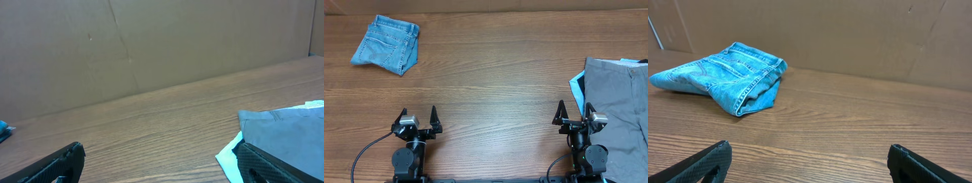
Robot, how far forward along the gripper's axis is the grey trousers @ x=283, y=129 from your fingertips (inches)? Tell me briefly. 6.7 inches or so.
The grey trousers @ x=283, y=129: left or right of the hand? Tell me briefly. Right!
